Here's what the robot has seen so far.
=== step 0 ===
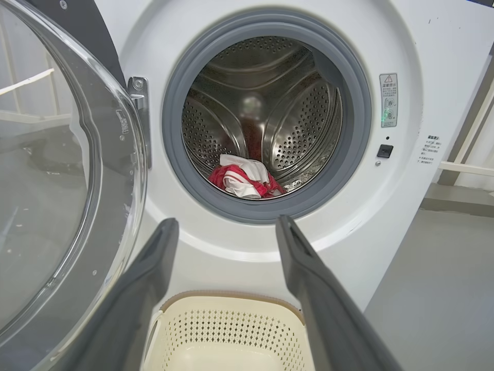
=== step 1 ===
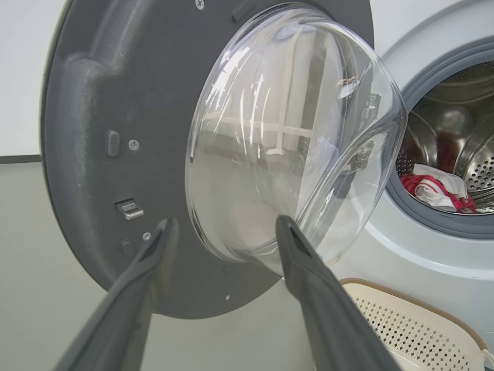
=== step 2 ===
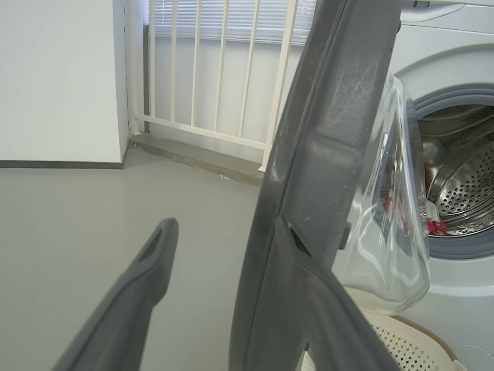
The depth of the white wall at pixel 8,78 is 1043 millimeters.
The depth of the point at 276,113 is 1302 millimeters.
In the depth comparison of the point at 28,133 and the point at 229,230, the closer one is the point at 229,230.
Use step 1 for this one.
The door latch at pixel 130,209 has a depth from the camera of 134 millimeters.
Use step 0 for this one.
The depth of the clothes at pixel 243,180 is 507 millimeters.
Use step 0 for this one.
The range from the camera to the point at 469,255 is 939 millimeters.
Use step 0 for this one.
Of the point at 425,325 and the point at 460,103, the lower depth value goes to the point at 460,103.
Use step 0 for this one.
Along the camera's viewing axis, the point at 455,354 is 572 millimeters out.
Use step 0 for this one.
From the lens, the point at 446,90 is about 348 millimeters away.
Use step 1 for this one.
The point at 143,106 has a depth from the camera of 126 millimeters.
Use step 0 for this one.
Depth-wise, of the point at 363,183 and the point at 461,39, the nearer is the point at 461,39.
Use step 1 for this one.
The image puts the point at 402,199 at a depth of 479 millimeters.
